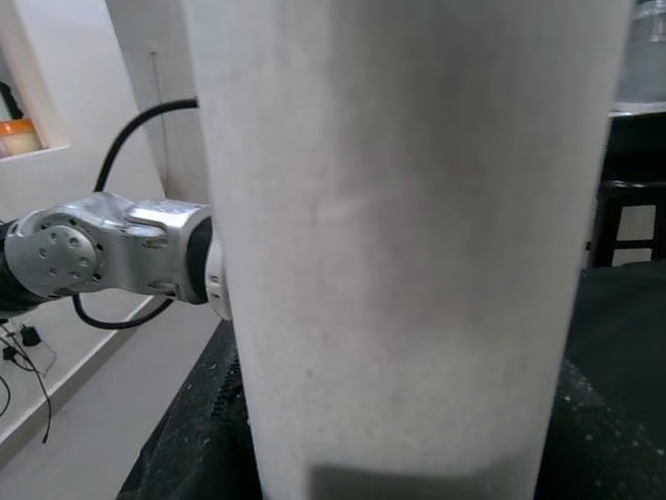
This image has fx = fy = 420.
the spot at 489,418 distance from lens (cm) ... 5
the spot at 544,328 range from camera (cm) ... 5
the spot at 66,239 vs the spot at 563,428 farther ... spot at 66,239
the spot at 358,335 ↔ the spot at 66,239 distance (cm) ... 25
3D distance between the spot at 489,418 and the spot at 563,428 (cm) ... 2
